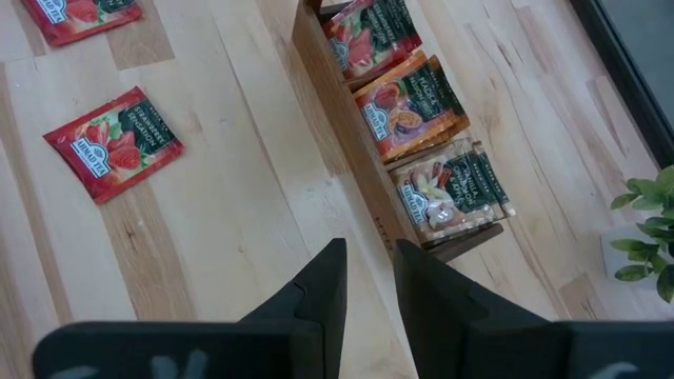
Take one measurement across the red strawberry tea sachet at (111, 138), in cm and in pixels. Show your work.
Physical span ≈ 6.5 cm
Edge pixels: (94, 110), (138, 181)
Span in the image = √((138 - 94)² + (181 - 110)²) = 84 px
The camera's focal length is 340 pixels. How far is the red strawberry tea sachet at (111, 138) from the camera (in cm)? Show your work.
Distance = focal length × physical span / span in the image = 340 × 6.5 / 84 = 26.3 cm
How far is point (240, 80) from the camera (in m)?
0.30
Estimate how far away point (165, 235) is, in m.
0.26
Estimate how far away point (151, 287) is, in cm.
25.0
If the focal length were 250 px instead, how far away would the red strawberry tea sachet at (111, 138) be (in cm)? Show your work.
Distance = focal length × physical span / span in the image = 250 × 6.5 / 84 = 19.3 cm
